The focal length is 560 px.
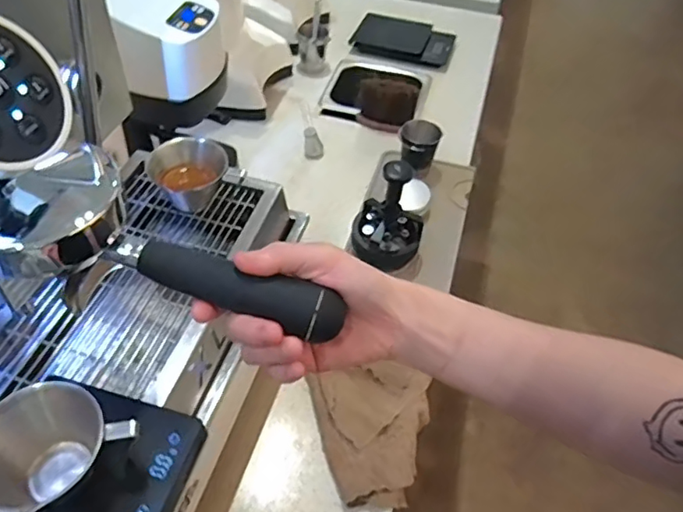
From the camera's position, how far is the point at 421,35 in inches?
42.63

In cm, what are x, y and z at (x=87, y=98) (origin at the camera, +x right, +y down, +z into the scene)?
(-18.0, -11.2, 38.8)

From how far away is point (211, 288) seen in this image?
1.089 feet

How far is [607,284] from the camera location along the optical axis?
6.369 feet

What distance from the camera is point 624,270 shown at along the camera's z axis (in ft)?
6.406

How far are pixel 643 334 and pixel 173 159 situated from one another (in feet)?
5.820

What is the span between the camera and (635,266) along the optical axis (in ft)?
6.391

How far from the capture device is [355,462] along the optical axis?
1.812ft

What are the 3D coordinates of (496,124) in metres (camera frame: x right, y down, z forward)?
(0.627, -0.538, 2.314)

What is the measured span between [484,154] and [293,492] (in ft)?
6.111

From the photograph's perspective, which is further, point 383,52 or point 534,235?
point 534,235

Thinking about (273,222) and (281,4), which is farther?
(281,4)

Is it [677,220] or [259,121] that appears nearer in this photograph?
[259,121]

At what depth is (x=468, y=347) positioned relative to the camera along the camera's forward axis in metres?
0.354

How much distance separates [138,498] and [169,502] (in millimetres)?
19

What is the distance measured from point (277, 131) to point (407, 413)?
1.551ft

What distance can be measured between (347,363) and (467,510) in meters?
1.117

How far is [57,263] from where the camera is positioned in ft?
1.057

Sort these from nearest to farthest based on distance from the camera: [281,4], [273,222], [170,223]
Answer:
[170,223] → [273,222] → [281,4]

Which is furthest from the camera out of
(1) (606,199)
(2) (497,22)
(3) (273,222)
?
(1) (606,199)

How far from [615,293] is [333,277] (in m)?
1.843

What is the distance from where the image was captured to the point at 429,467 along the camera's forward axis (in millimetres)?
1342

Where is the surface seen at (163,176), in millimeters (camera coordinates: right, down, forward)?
(-169, -76, 523)
